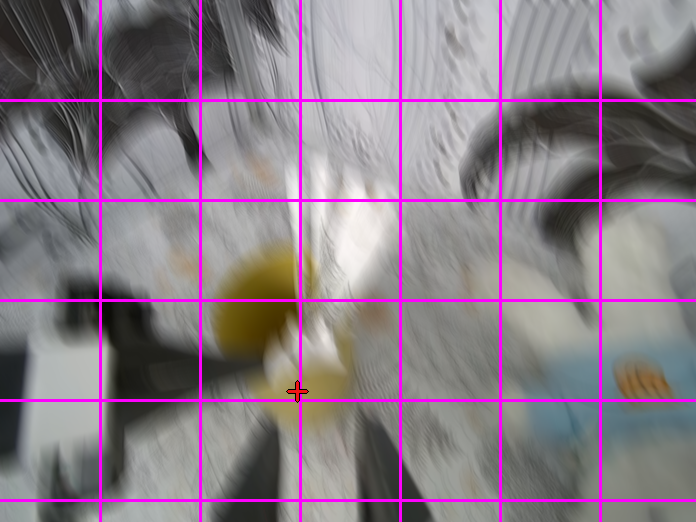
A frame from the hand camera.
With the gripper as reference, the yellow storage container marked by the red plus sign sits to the left.
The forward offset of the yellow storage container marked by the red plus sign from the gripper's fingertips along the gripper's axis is 13 centimeters.
